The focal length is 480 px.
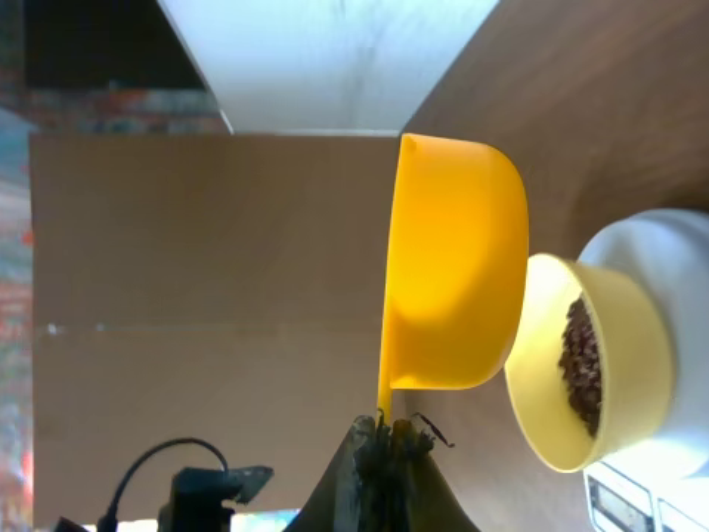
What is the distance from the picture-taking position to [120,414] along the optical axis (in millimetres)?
1015

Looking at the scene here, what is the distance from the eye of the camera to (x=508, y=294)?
94 mm

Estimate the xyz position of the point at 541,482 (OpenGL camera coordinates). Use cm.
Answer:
(17.7, -20.4, -43.9)

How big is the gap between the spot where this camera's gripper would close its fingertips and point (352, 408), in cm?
99.0

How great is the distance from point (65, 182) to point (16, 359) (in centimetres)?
185.6

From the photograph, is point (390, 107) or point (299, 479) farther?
point (299, 479)

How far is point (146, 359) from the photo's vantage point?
40.03 inches

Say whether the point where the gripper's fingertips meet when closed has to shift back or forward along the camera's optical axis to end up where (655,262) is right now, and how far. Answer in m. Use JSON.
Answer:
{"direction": "forward", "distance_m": 0.136}

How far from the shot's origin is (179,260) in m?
1.014

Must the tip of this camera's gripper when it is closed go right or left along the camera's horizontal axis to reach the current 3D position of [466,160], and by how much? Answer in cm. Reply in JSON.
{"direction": "right", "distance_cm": 1.7}

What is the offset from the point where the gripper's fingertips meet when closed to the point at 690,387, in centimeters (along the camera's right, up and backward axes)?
(15.0, -2.2, -11.7)

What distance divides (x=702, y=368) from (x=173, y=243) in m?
0.969

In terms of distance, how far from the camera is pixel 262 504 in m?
1.022

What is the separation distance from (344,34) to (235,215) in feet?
1.674

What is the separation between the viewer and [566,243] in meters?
0.388

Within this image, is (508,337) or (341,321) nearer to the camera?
(508,337)

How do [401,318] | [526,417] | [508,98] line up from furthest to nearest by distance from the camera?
[508,98] > [526,417] > [401,318]

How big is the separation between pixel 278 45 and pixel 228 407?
72.2cm

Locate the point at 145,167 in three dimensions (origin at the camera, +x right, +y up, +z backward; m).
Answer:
(-0.425, 0.201, -1.009)

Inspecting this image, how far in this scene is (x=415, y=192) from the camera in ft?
0.315

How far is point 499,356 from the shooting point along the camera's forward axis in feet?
0.319

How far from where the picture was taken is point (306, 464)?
1.037 meters

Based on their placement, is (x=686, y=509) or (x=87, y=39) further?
(x=87, y=39)

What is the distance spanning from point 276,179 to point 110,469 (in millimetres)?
686

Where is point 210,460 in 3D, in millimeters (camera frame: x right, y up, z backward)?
(-299, -406, -1023)

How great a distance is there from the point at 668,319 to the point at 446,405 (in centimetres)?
55.3

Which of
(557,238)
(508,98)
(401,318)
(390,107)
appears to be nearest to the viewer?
(401,318)
